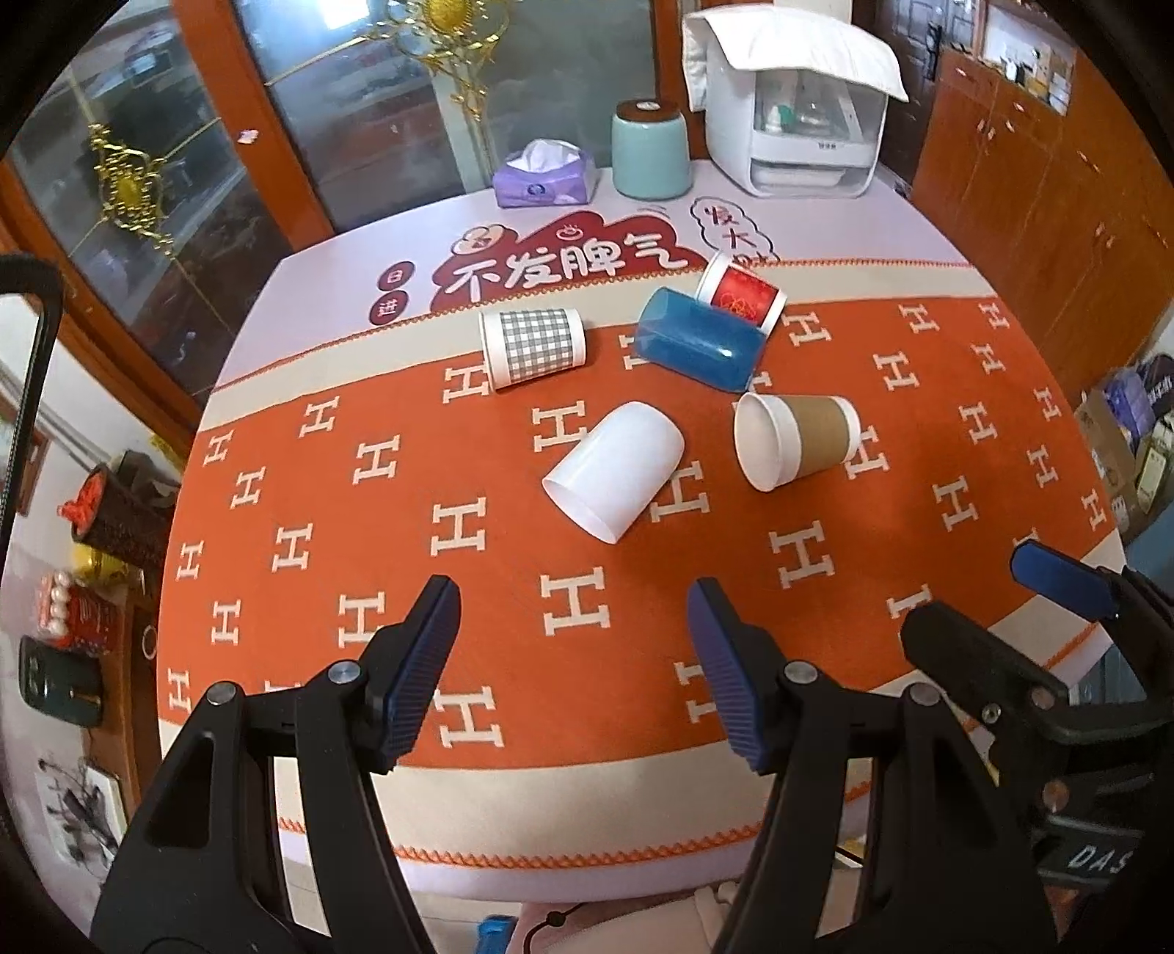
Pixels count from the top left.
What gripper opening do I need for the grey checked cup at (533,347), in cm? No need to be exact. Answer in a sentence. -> The grey checked cup at (533,347) has a width of 6 centimeters.
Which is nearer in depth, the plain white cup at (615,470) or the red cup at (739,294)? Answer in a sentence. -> Of the plain white cup at (615,470) and the red cup at (739,294), nearest the camera position is the plain white cup.
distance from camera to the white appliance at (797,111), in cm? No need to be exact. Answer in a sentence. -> The estimated depth of the white appliance at (797,111) from the camera is 44 centimeters.
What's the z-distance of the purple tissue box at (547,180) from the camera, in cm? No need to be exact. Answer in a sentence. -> The distance between the lens and the purple tissue box at (547,180) is 55 centimeters.
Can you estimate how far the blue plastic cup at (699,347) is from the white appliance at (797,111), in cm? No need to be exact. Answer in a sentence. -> Measured in 3D, the distance from the white appliance at (797,111) to the blue plastic cup at (699,347) is 46 centimeters.
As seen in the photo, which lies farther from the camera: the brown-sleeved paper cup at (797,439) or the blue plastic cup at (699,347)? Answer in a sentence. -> Comparing the brown-sleeved paper cup at (797,439) with the blue plastic cup at (699,347), the object at greater depth is the blue plastic cup.
